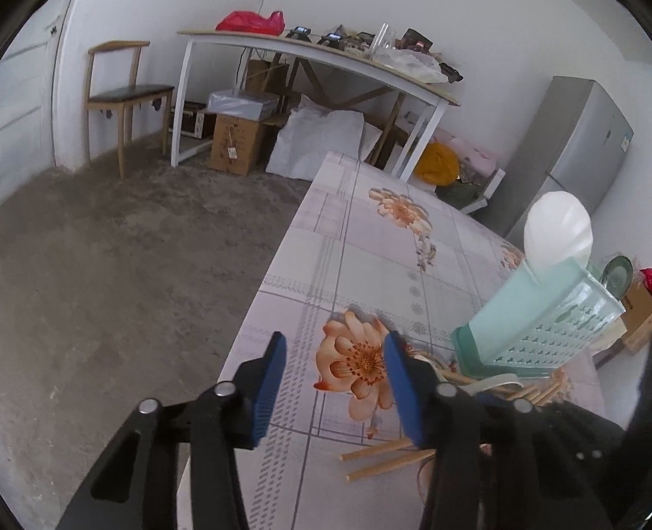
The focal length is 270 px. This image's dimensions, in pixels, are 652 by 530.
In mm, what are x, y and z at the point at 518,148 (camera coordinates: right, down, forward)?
(1572, -981, 1599)

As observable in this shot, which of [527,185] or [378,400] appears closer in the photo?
[378,400]

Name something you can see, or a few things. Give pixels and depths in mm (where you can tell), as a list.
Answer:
- cluttered white desk [314, 50]: 722 mm
- grey fridge [581, 145]
- holder [542, 321]: 150 mm
- wooden chair [124, 93]

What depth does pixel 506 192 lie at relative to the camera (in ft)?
5.468

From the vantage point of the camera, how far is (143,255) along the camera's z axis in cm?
73.5

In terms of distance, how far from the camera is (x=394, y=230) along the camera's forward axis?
0.348m

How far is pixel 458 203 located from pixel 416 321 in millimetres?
1910

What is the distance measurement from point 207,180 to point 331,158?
0.966 metres

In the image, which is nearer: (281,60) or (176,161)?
(176,161)

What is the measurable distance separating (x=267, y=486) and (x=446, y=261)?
0.333 metres

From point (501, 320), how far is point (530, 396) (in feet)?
0.372

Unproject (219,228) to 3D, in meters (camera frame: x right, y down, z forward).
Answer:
(-0.410, -0.143, 0.954)

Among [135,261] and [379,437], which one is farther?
[135,261]

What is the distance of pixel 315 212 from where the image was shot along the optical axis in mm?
315

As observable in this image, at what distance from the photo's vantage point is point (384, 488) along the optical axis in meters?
0.116

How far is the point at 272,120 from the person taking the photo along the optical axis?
116.5cm

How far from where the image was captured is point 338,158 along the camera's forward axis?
44.8 centimetres

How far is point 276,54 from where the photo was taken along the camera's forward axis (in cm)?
130.7
